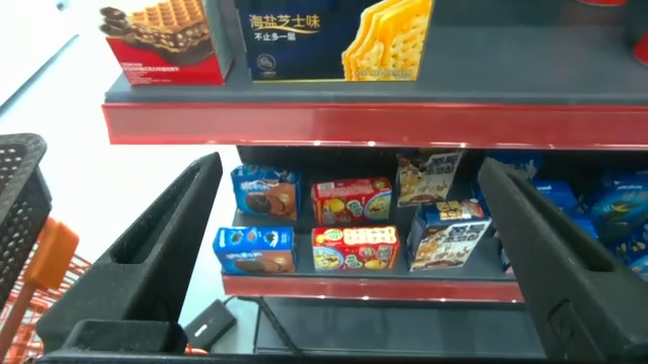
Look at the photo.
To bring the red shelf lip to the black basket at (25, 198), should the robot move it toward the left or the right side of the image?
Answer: left
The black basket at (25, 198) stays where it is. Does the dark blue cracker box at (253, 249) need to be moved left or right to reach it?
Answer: left
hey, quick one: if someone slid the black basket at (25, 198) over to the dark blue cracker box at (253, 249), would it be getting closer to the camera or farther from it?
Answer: farther
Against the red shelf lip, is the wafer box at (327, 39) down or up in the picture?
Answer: up
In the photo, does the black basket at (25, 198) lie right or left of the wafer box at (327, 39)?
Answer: left
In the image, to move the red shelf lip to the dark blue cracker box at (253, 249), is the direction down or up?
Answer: down
